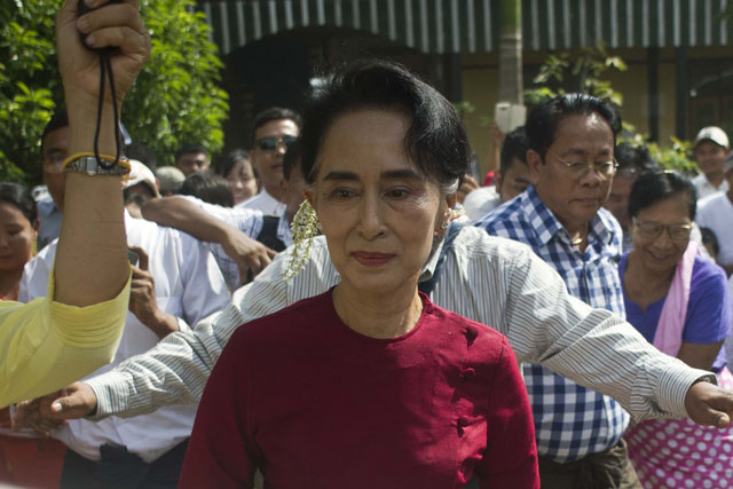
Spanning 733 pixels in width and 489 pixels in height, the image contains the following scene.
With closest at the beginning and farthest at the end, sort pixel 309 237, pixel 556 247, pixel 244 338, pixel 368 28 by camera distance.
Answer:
pixel 244 338, pixel 309 237, pixel 556 247, pixel 368 28

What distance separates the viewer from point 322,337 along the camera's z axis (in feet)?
6.10

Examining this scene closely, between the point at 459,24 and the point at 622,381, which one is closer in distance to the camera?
the point at 622,381

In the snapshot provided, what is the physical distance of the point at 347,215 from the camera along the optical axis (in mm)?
1861

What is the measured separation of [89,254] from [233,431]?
54 centimetres

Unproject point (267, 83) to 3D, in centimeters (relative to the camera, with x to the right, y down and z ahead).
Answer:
(-169, -276, 1405)

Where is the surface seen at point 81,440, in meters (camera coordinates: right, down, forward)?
(-1.09, 0.75, 3.16)

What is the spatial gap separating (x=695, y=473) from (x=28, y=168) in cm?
566

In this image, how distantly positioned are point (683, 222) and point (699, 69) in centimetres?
1130

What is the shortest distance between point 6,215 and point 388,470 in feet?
9.17

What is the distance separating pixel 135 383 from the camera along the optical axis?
7.48ft

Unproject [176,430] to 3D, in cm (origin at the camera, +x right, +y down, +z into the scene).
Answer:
(-73, 72, 318)

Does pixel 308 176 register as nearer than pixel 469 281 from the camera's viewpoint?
Yes

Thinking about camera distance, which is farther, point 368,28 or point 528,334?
point 368,28

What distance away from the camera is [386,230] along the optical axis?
184cm

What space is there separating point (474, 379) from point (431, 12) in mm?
11226

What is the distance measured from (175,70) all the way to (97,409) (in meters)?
5.83

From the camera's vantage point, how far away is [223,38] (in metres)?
12.3

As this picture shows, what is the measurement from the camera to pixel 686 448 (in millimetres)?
3572

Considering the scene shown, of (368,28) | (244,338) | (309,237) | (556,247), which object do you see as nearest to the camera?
(244,338)

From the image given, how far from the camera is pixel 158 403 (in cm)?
235

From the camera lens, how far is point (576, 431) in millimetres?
3057

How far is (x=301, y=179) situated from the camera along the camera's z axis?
2105 mm
